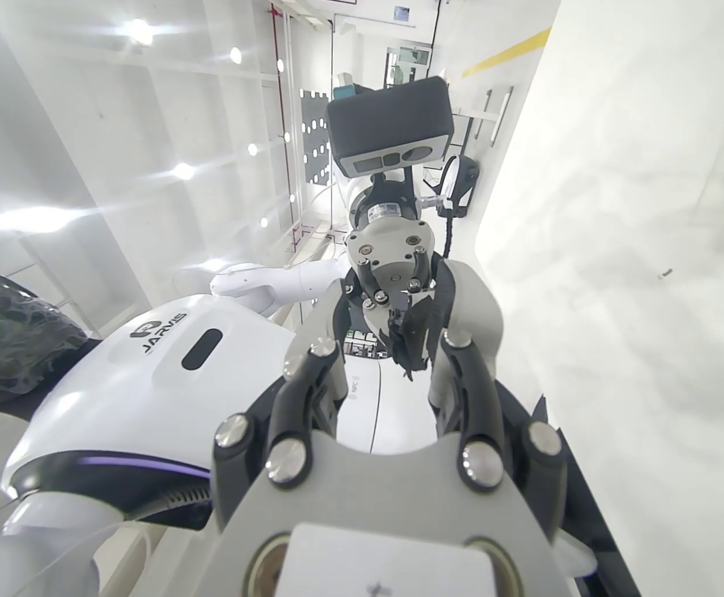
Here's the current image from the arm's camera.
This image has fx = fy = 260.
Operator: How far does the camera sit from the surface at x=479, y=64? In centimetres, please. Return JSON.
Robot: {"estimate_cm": 293.8}
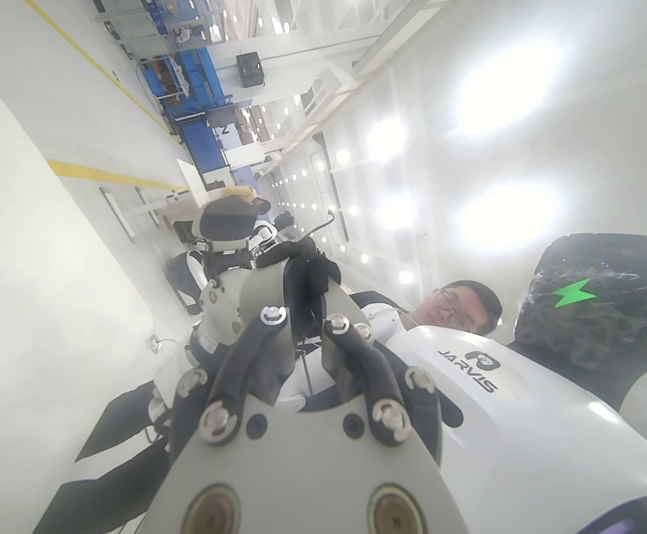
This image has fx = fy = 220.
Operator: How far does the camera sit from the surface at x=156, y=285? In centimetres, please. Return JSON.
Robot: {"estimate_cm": 204.0}
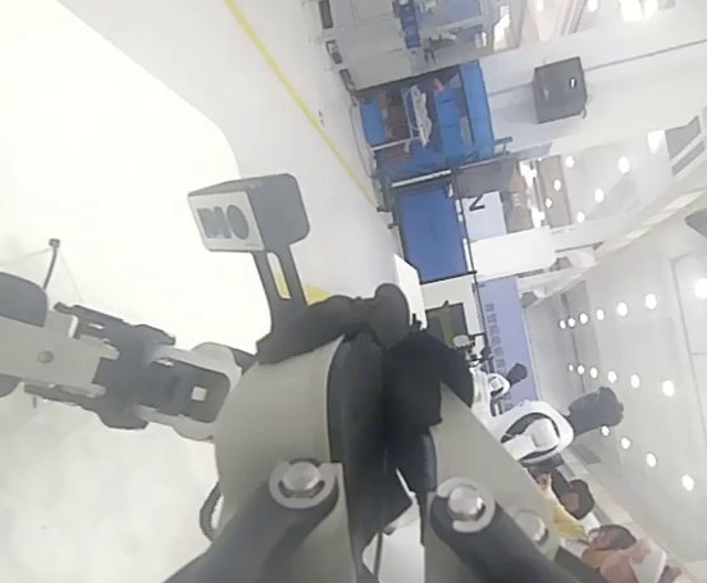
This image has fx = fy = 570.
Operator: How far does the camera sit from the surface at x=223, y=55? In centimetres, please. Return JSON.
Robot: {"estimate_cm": 283.8}
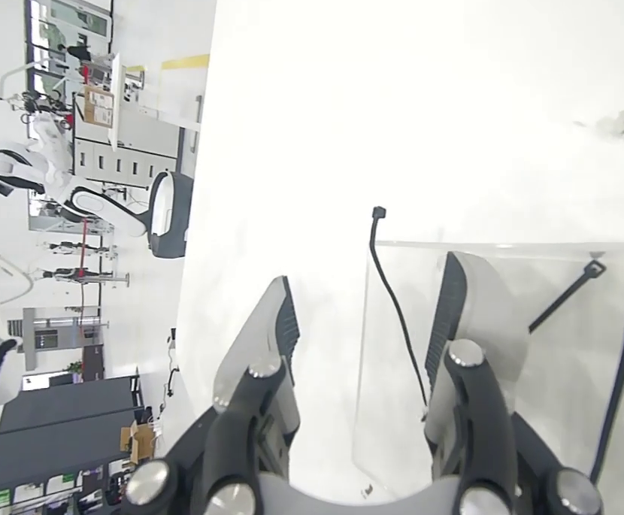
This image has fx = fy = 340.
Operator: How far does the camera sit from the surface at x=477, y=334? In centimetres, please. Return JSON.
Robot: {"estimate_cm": 8.2}
